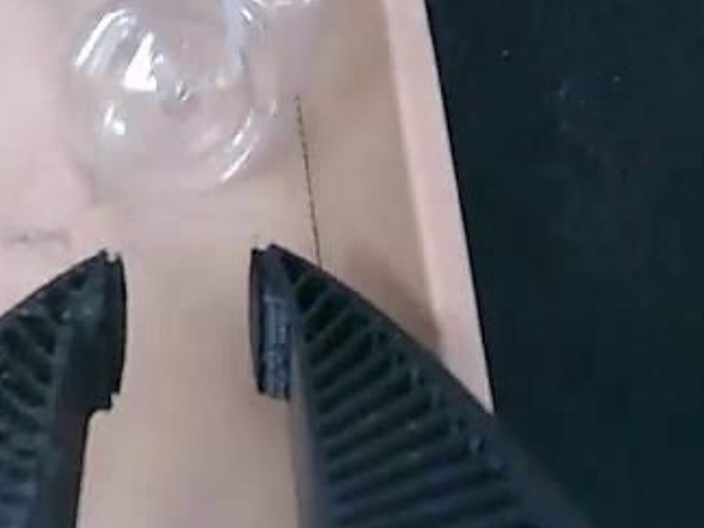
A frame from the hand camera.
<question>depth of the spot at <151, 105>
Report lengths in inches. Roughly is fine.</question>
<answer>7 inches from the camera.</answer>
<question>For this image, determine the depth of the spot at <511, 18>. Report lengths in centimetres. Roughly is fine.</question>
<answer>Estimated at 18 centimetres.</answer>
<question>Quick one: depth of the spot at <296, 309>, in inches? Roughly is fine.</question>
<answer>Close to 5 inches.</answer>
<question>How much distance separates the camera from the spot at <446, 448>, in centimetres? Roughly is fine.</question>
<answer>Its depth is about 10 centimetres.</answer>
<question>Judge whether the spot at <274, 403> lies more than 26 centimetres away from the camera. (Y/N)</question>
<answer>N</answer>
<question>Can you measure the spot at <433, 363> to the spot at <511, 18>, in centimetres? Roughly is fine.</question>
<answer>The distance is about 9 centimetres.</answer>
